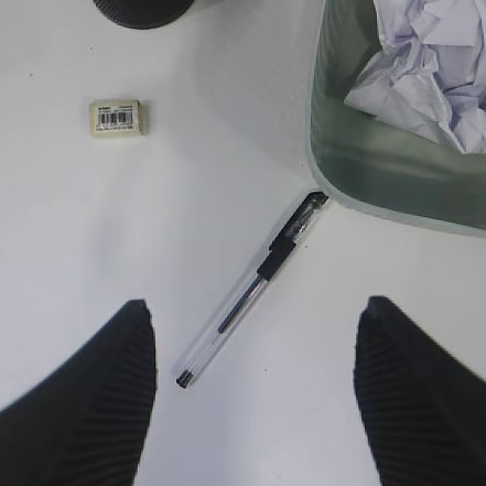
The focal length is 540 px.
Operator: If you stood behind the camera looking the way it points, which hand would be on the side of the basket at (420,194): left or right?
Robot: right
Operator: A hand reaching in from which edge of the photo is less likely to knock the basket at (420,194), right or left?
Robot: left
